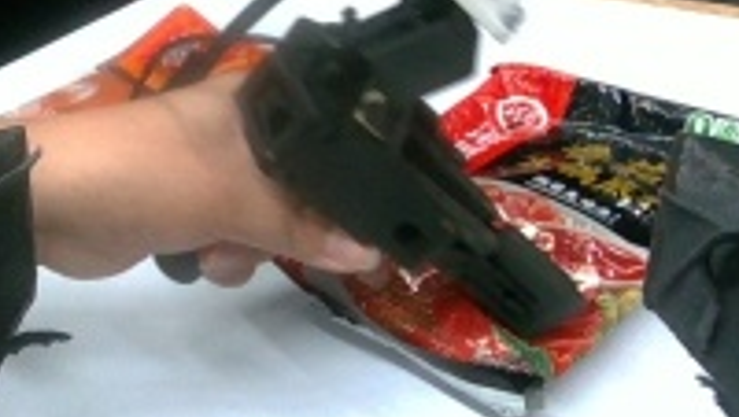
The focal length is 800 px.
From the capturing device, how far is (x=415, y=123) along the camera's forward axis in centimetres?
28.3

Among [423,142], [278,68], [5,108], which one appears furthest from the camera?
[5,108]

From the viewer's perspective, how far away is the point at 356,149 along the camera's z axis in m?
0.24

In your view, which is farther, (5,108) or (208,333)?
(5,108)

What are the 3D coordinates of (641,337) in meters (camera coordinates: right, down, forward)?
(0.102, 0.049, 0.330)

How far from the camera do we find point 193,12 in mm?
601

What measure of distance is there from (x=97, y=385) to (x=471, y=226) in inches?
7.06

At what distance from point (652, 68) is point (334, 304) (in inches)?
10.18

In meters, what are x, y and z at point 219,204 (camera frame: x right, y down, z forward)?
(-0.049, -0.001, 0.260)

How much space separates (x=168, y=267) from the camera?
0.31 m

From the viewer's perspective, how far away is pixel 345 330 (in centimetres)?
35.0

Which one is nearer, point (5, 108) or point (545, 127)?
point (545, 127)

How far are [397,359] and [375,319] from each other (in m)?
0.02

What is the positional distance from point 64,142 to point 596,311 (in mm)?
193

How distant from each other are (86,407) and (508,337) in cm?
17.5

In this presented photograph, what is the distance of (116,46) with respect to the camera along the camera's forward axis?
2.053 ft

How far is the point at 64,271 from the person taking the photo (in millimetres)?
278

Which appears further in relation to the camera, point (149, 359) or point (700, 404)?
point (149, 359)

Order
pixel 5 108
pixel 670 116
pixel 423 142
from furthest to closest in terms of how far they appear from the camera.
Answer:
pixel 5 108, pixel 670 116, pixel 423 142

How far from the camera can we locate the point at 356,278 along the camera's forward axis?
0.33 m

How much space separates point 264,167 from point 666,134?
0.22 metres

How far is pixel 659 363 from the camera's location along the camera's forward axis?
31.9 centimetres

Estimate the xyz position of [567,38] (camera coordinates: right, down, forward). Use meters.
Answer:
(0.125, -0.110, 0.530)
